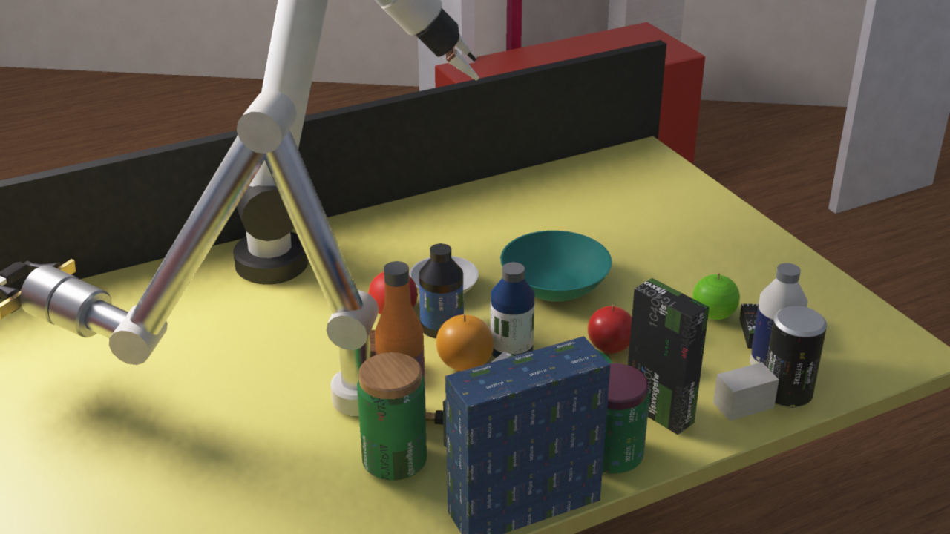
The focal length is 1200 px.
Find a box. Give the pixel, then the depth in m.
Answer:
(669, 351), 1.466 m

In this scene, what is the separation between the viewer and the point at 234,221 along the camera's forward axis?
6.207 feet

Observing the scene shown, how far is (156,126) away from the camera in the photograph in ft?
13.963

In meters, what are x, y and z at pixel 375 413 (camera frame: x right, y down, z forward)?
(-0.115, 0.170, 1.386)

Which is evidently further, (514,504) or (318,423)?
(318,423)

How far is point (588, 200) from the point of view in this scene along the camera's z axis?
2.015 meters

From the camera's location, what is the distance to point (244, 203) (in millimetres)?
1732

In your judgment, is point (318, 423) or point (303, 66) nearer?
point (318, 423)

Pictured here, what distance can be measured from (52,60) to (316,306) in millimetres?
3343

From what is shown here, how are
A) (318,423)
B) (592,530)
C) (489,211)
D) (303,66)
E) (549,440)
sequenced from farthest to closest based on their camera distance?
1. (592,530)
2. (489,211)
3. (303,66)
4. (318,423)
5. (549,440)

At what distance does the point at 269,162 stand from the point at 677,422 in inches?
23.57

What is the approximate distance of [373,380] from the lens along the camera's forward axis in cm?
138.3

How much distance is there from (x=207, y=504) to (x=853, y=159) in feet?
8.996

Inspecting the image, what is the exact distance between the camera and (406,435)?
4.615ft

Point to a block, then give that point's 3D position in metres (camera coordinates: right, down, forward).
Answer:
(745, 391), at (0.344, 0.158, 1.521)

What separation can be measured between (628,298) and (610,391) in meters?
0.386

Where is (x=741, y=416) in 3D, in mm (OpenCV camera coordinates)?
(343, 193, 1543)

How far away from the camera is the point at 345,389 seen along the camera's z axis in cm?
153.9

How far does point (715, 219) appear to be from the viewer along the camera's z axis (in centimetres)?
196.4
